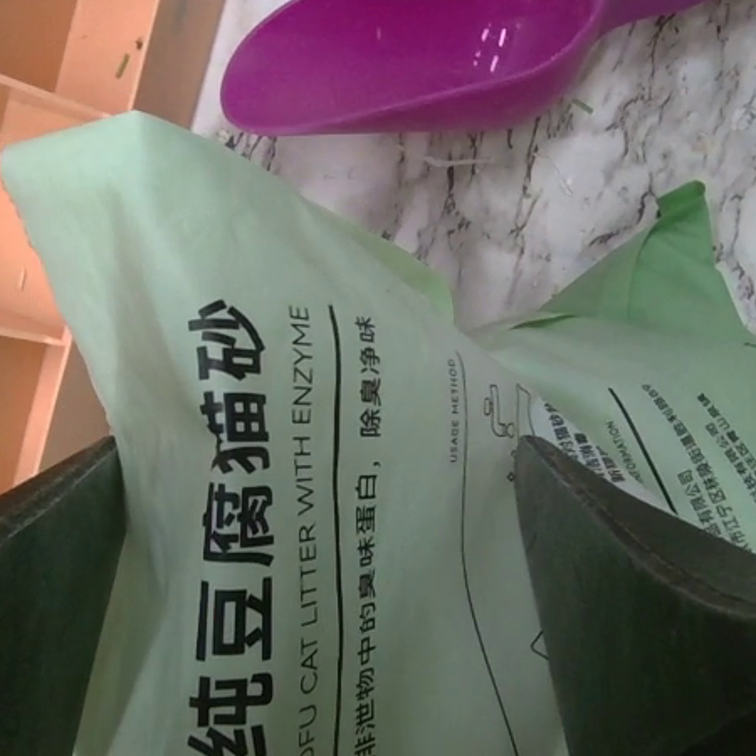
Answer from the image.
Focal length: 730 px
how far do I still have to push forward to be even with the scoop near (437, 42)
Approximately 15.2 centimeters.
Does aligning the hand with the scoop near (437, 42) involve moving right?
Yes.
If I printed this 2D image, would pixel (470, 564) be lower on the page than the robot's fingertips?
Yes.
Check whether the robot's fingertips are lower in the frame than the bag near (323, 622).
No.
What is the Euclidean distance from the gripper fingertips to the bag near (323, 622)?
Approximately 4.4 centimeters.
